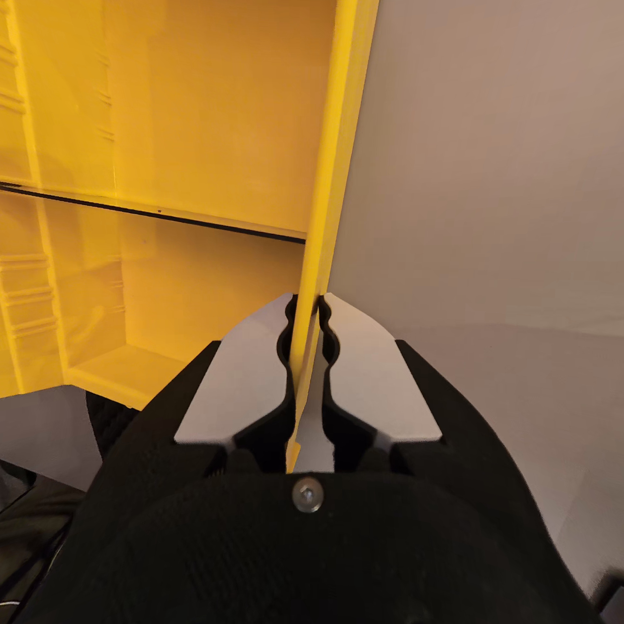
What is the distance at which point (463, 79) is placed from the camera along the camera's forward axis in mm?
137

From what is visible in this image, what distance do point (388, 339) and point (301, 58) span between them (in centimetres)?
16.8

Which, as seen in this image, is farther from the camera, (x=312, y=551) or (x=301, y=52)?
(x=301, y=52)

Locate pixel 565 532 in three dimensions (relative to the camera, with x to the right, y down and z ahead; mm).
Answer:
(181, 158, 187)

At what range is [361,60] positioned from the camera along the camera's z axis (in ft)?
0.354

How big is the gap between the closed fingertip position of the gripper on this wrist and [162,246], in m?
0.137

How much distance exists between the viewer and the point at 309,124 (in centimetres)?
15.6

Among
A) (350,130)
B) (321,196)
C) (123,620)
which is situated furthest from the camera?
(350,130)

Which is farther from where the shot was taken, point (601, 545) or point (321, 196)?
point (601, 545)

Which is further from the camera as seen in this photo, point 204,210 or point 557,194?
point 204,210

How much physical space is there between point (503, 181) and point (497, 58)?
5.9 centimetres

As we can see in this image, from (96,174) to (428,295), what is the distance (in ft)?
0.833

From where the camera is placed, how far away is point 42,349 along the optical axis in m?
0.191

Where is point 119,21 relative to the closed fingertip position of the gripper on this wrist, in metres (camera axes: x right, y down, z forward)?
(-0.124, -0.183, 0.026)

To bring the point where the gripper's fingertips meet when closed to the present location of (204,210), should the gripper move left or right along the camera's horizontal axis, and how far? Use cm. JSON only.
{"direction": "left", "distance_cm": 7.6}

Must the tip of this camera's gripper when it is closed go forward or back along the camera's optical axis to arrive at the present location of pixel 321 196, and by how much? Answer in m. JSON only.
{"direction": "back", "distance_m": 0.055}

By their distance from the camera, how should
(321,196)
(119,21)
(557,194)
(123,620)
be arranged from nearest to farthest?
(123,620)
(321,196)
(557,194)
(119,21)

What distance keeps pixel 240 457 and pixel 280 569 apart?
0.075 ft

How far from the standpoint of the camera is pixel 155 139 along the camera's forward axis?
186mm

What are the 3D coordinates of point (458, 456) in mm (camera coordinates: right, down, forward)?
(34, 33, 60)

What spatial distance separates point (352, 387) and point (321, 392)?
14.2 centimetres

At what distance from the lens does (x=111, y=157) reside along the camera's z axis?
0.654 feet

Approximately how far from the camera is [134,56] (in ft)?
0.573

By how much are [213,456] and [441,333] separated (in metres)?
0.158

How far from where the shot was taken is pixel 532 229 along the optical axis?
0.146m

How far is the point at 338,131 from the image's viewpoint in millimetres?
83

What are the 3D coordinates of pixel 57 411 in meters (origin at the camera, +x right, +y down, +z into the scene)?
(-0.313, 0.122, 0.322)
